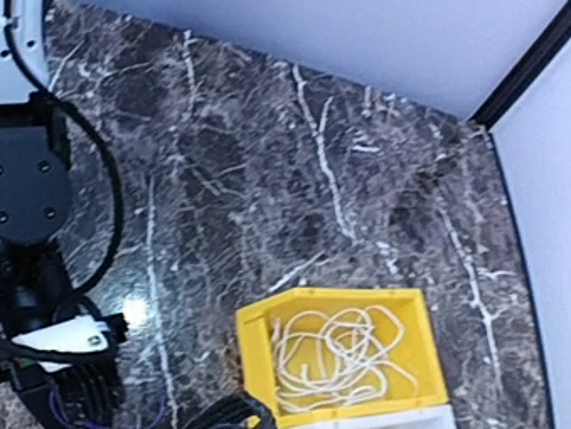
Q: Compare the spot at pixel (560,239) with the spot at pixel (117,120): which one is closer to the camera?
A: The spot at pixel (117,120).
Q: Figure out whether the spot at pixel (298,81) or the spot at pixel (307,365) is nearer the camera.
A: The spot at pixel (307,365).
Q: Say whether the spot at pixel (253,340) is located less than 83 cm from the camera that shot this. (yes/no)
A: Yes.
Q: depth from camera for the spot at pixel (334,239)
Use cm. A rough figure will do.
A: 67 cm.
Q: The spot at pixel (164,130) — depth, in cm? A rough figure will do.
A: 65 cm.
